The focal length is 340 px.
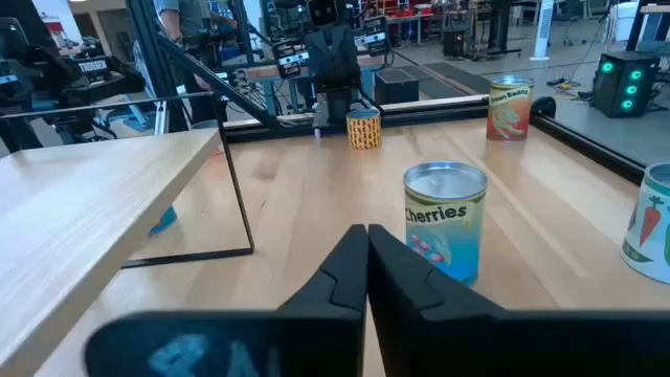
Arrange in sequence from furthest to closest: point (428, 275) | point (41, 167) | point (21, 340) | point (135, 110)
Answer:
point (135, 110) > point (41, 167) > point (21, 340) > point (428, 275)

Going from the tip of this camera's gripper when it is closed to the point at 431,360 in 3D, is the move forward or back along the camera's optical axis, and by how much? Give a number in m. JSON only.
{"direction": "back", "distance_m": 0.052}

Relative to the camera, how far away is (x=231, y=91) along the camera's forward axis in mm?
697

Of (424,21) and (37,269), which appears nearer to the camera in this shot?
(37,269)

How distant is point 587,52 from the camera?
137.98 inches

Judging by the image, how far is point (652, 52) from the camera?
248.7 cm

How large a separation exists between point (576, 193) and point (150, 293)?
50.4 cm

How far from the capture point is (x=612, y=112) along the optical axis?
8.589 ft

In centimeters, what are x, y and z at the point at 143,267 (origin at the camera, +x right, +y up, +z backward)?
(-21.9, -9.3, -39.0)

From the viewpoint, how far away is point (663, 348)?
34 mm

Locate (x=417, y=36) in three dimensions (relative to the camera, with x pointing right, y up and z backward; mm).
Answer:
(1017, 1829, -4083)

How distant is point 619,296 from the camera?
273 millimetres

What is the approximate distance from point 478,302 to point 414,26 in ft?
14.947

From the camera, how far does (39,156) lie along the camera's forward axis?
0.308 meters

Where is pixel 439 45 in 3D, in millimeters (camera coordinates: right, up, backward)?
(1292, 1727, -4110)

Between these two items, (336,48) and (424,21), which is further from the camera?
(424,21)

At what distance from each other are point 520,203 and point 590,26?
463.5 cm

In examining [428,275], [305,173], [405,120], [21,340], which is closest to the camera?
[428,275]

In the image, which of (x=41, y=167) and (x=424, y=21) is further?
(x=424, y=21)

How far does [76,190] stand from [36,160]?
0.122 meters

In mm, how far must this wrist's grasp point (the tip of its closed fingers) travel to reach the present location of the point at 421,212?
175

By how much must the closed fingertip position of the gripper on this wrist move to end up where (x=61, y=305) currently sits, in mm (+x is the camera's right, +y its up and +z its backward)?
(-115, -27, -19)

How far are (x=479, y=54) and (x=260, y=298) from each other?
3.974 m

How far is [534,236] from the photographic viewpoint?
0.353m

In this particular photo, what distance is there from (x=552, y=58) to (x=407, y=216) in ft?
13.854

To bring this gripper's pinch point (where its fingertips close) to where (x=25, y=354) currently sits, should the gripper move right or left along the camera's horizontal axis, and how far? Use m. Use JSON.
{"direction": "left", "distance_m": 0.113}

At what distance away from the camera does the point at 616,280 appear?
0.946 ft
